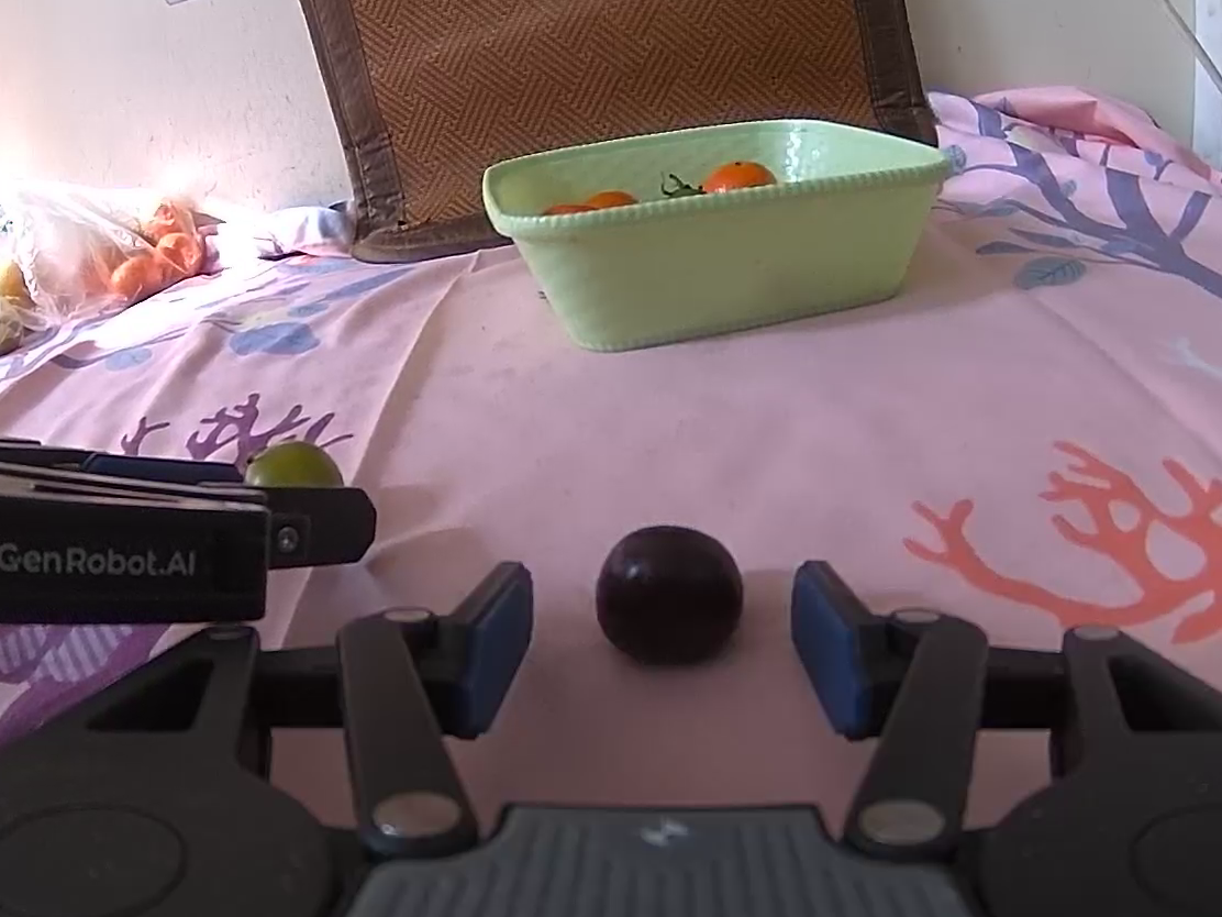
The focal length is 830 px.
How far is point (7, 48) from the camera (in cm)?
43.9
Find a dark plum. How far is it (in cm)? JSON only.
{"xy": [667, 586], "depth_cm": 13.5}
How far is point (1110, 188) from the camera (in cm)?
36.2
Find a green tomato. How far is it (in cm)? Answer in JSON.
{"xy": [295, 462], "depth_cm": 17.5}
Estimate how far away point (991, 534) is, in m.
0.162
